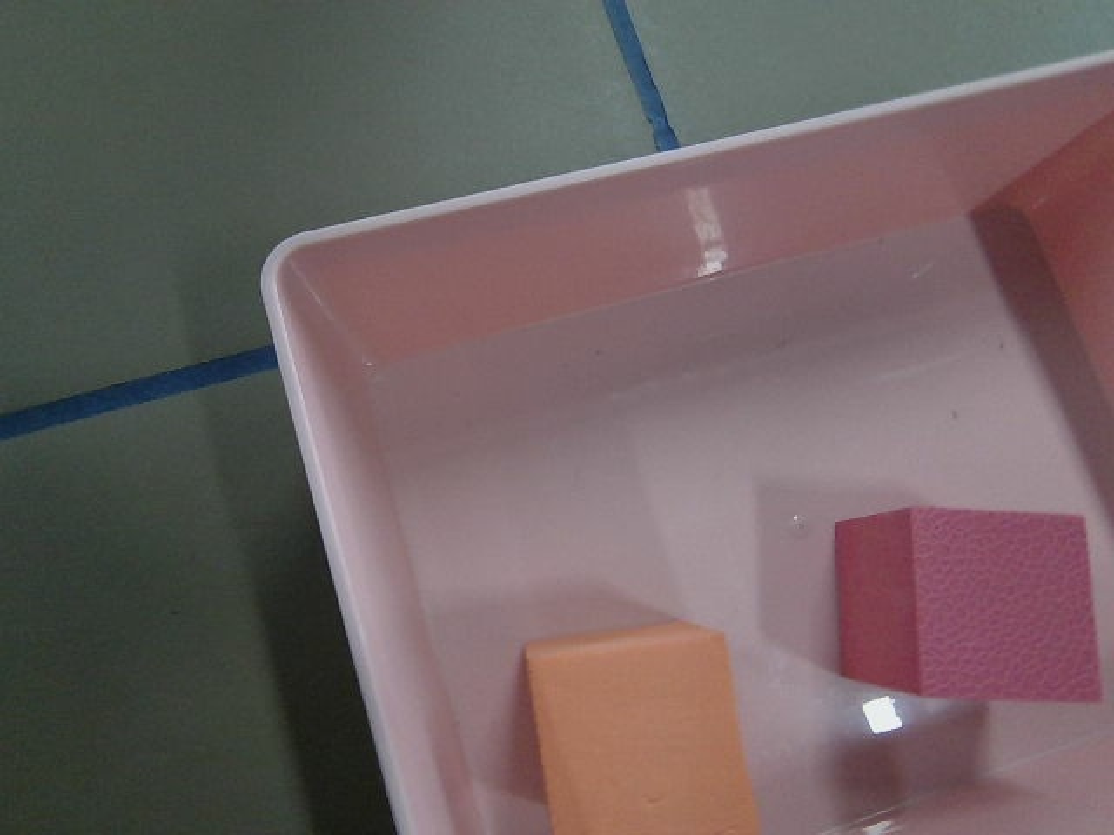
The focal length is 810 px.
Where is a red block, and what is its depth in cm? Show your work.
Position in the image: (965, 604)
Edges: (968, 510), (968, 696)
Size in the image = 696 - 510 = 186 px
Real size ≈ 6.0 cm
Depth = focal length * real size / size in the image = 810 * 6.0 / 186 = 26.1 cm
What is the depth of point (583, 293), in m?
0.326
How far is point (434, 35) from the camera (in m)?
0.367
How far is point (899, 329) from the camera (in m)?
0.351
